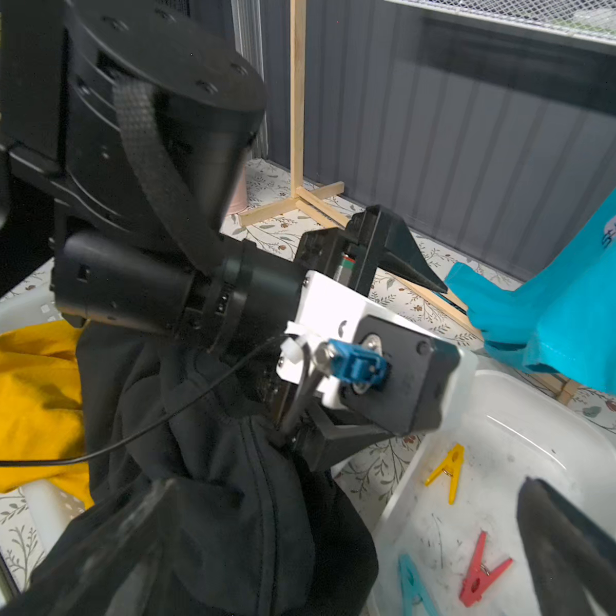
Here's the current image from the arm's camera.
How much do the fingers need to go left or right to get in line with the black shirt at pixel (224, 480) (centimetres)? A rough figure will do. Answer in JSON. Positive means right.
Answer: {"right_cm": -8}
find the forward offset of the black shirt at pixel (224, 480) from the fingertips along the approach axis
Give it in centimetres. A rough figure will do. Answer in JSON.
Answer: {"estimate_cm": 7}
